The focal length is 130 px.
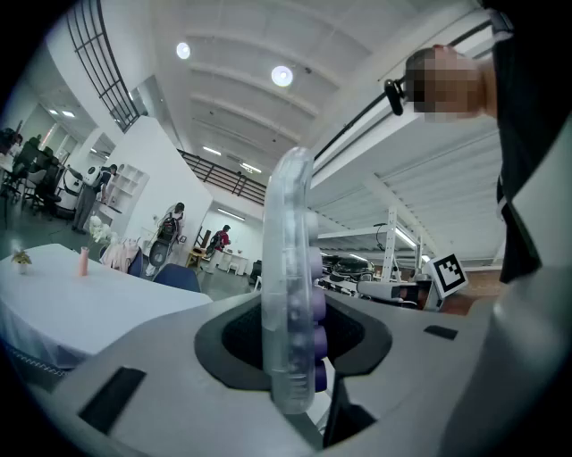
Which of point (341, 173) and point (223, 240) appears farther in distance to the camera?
point (223, 240)

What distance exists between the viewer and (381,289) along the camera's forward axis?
7.85 inches

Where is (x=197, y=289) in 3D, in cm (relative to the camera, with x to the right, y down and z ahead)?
(-83.4, 58.0, 104.0)

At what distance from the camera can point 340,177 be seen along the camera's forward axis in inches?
68.37

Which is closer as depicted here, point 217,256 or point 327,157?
point 327,157

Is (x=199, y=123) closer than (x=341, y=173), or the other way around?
(x=341, y=173)

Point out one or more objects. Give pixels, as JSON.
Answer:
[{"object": "calculator", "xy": [288, 250]}]

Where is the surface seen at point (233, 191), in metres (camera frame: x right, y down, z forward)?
(-2.017, -1.323, 4.749)

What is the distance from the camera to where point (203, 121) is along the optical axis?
4.793 meters

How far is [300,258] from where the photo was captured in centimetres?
7.8

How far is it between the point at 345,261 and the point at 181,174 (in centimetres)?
388.3

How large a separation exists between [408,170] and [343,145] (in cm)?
92.5

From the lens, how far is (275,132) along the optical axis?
16.482ft

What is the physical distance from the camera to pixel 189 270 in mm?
1093

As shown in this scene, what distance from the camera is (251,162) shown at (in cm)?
724.8

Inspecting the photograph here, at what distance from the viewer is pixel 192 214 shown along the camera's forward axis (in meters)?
2.801

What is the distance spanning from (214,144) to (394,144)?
26.379ft

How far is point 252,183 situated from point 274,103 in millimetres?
3146
